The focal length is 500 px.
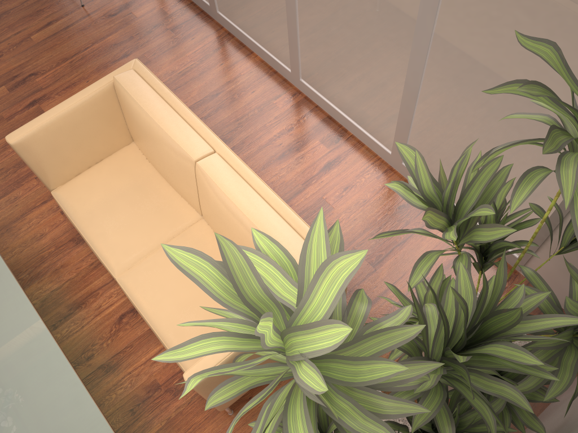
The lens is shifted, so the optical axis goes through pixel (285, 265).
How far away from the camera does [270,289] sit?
1.10 metres

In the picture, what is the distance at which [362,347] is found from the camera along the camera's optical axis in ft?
3.43

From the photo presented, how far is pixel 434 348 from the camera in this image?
5.67ft

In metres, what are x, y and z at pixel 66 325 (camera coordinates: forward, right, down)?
(3.04, -1.34, 0.37)

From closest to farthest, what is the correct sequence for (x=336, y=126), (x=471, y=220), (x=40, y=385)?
(x=471, y=220), (x=40, y=385), (x=336, y=126)

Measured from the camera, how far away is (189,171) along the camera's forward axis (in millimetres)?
2559

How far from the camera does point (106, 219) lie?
2.84 metres

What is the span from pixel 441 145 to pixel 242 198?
1.23m

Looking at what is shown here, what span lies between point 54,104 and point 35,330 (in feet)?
7.18

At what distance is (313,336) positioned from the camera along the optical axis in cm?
83

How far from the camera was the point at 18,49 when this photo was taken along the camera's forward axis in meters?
4.15

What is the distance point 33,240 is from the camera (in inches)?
131

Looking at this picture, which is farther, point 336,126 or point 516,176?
point 336,126

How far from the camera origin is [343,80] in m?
3.18

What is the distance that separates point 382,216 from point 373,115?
0.64 meters

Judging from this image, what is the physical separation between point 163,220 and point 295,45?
1545 mm

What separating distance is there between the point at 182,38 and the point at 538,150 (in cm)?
300

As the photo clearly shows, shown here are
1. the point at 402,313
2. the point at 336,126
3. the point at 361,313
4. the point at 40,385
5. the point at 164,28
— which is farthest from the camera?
the point at 164,28

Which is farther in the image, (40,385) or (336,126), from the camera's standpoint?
(336,126)

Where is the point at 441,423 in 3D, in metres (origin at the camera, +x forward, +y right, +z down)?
(1.60, 0.50, 0.51)

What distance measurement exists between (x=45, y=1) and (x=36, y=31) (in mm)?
379

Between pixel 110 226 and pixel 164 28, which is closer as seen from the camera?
pixel 110 226

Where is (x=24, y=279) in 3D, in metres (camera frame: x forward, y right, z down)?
(3.20, -1.67, 0.09)
